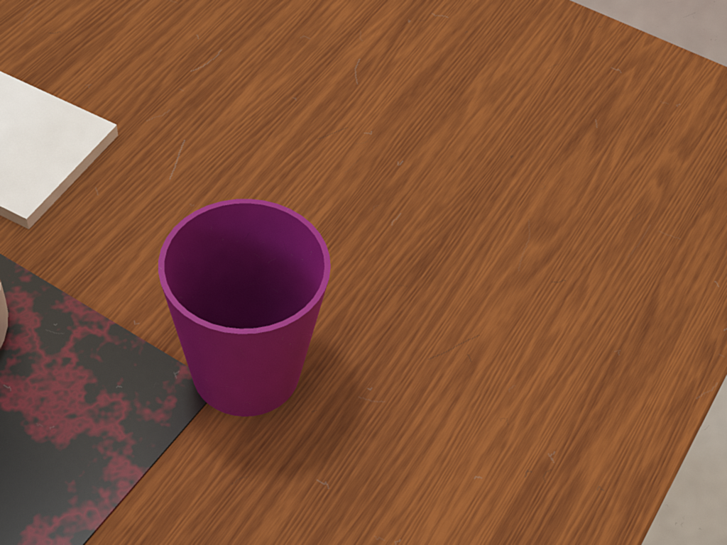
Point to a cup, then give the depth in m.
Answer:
(244, 289), 0.695 m

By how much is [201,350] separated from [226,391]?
4.0 centimetres

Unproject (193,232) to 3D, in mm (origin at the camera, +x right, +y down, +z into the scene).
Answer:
(-88, -21, 649)

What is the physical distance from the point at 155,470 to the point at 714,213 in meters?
0.389

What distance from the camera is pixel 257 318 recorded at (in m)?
0.712

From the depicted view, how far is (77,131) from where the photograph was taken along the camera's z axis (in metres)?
0.796

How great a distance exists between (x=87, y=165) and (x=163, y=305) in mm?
120

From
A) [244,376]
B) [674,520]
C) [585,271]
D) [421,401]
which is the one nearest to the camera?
[244,376]

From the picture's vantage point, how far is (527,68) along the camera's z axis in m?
0.875

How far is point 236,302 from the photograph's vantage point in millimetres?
701

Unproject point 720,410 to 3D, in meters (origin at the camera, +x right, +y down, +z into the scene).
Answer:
(0.518, 0.200, 1.818)

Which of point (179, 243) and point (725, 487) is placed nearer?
point (179, 243)

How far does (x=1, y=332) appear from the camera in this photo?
2.277 ft

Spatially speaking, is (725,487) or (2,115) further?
(725,487)

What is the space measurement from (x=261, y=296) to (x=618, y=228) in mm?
240

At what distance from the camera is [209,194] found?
78.5 cm

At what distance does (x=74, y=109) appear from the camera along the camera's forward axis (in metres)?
0.808

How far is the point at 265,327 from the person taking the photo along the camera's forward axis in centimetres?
60.4
